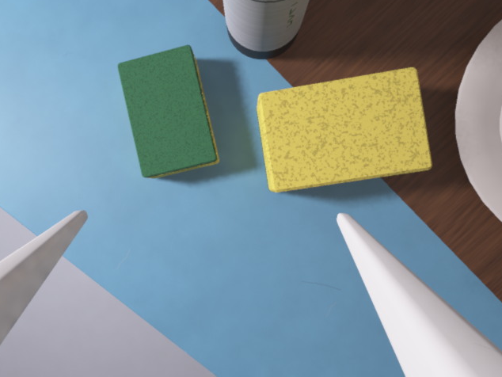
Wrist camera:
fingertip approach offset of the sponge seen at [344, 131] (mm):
116
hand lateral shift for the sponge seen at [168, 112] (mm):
left 46
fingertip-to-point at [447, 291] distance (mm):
244
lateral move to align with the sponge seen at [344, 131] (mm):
right 86
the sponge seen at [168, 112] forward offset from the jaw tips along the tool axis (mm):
141
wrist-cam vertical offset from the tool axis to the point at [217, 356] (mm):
down 191
